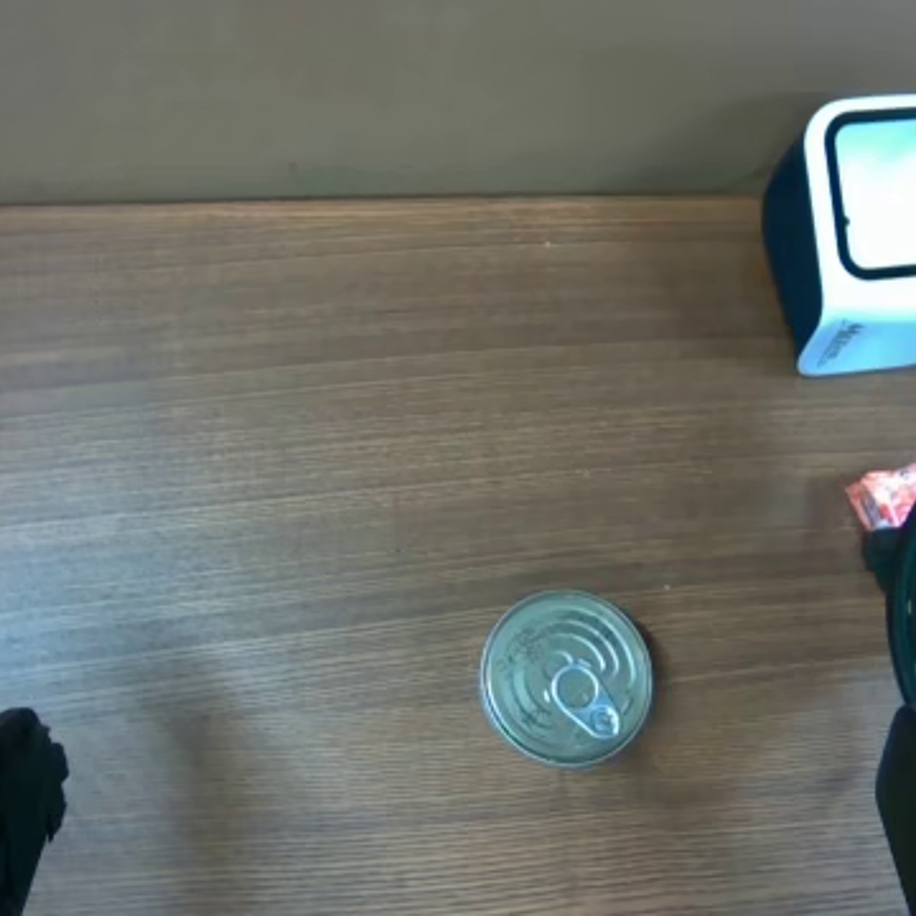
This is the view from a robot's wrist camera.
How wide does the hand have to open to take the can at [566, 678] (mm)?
74 mm.
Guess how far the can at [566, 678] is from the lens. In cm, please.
36.0 cm.
